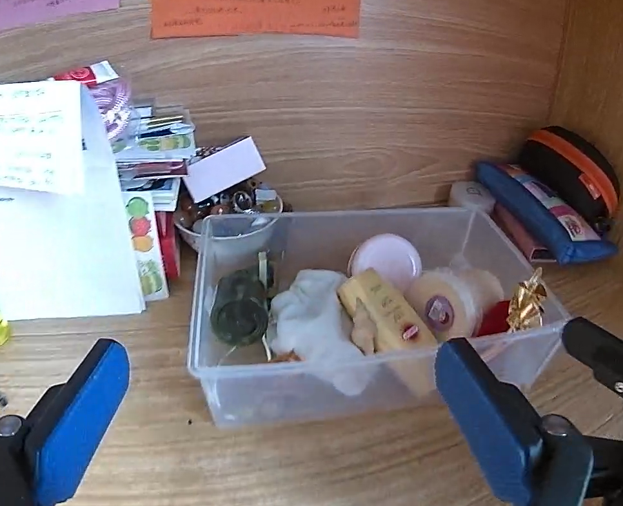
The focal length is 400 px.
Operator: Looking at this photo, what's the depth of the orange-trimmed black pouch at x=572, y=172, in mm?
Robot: 390 mm
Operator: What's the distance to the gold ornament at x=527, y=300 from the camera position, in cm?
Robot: 24.8 cm
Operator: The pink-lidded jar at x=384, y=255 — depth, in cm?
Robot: 31.8 cm
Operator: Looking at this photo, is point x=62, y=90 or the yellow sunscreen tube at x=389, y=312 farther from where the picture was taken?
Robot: The yellow sunscreen tube at x=389, y=312
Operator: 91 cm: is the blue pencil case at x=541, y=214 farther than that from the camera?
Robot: No
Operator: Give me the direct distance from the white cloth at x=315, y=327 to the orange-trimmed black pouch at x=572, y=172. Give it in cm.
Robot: 36.0 cm
